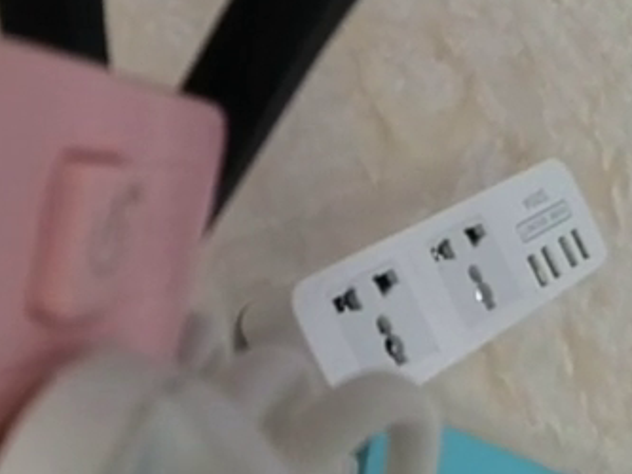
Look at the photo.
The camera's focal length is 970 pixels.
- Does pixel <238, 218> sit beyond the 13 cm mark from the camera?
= yes
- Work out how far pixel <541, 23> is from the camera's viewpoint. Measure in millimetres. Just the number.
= 469
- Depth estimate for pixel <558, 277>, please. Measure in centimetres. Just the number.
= 37.4
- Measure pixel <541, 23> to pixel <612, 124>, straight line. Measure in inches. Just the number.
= 2.4
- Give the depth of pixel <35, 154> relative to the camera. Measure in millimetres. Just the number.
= 62
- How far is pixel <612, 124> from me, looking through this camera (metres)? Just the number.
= 0.475
